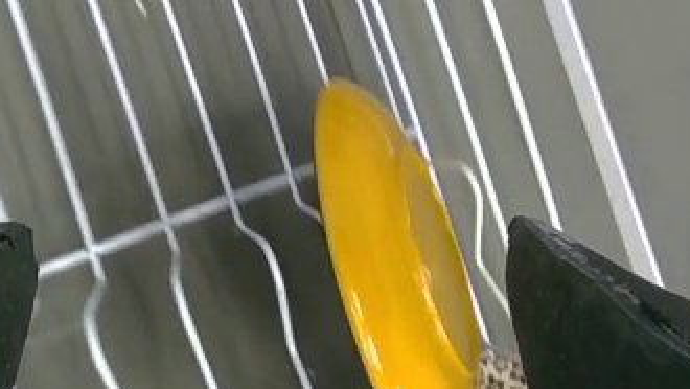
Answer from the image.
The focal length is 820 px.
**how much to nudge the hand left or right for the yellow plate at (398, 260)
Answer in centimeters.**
4.2 cm to the right

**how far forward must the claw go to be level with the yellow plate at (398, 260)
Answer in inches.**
approx. 2.2 in

